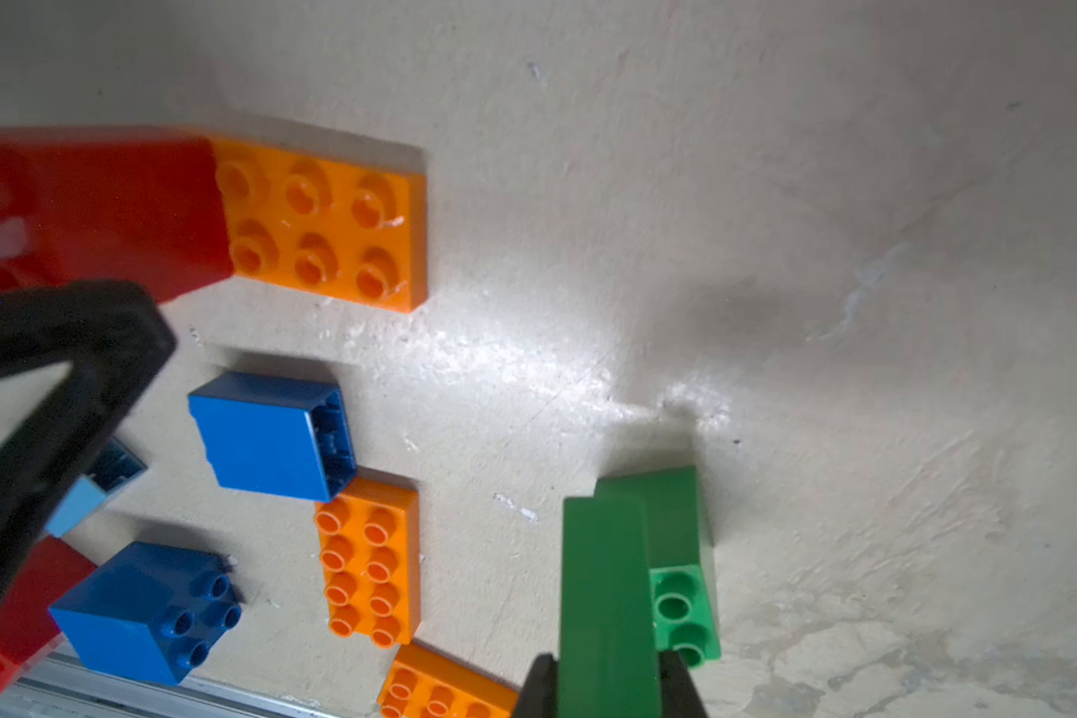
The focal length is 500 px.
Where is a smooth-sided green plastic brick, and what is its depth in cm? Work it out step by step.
Location: (610, 691)
Endpoints: (560, 650), (656, 650)
Size in pixels = 656 - 560 = 96 px
Real size ≈ 1.5 cm
Distance = focal length × real size / size in pixels = 500 × 1.5 / 96 = 7.8 cm
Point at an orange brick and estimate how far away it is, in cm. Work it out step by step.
Location: (368, 524)
Endpoints: (322, 563), (418, 561)
Size in pixels = √((418 - 322)² + (563 - 561)²) = 96 px
Real size ≈ 3.2 cm
Distance = focal length × real size / size in pixels = 500 × 3.2 / 96 = 16.7 cm
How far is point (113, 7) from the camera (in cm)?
11.9
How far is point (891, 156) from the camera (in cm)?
11.0
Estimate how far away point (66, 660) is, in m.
0.254
